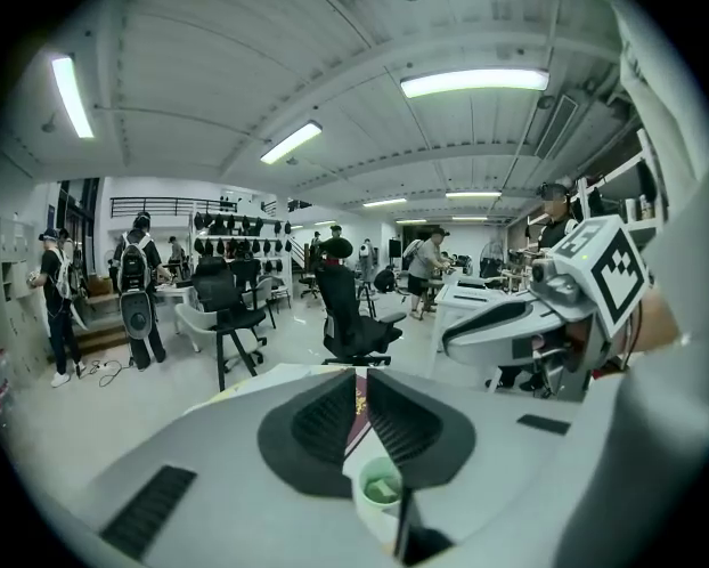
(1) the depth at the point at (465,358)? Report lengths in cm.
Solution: 13.7 centimetres.
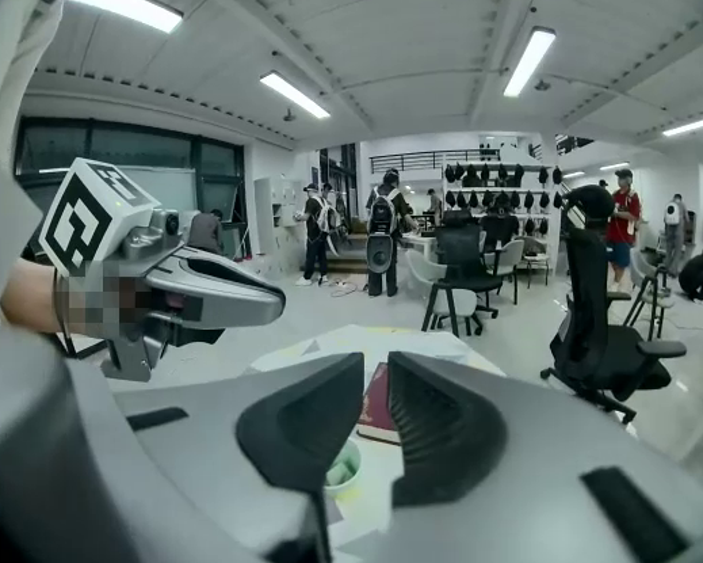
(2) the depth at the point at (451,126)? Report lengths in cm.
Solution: 272.1 centimetres.
